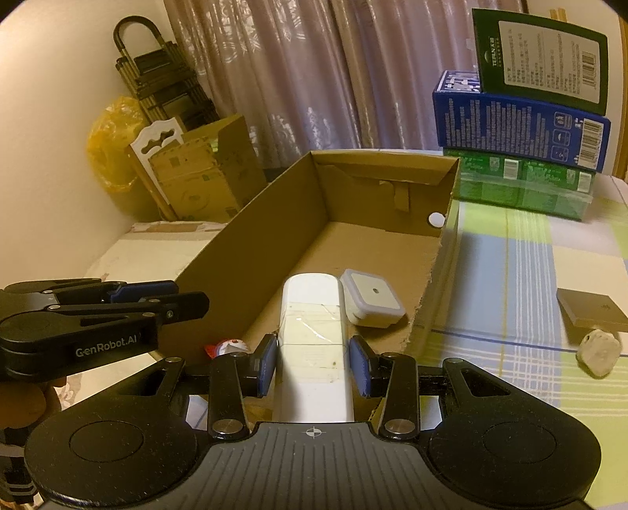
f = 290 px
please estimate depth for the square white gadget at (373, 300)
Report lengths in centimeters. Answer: ~29.0 centimeters
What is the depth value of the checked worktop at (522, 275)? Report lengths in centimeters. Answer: ~30.7 centimeters
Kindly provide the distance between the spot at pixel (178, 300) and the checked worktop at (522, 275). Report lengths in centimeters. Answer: ~37.8 centimeters
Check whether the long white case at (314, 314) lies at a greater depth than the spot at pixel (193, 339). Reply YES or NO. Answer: NO
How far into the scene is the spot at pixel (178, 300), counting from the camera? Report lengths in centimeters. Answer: ~16.9 centimeters
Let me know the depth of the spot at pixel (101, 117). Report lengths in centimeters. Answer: ~101.5 centimeters
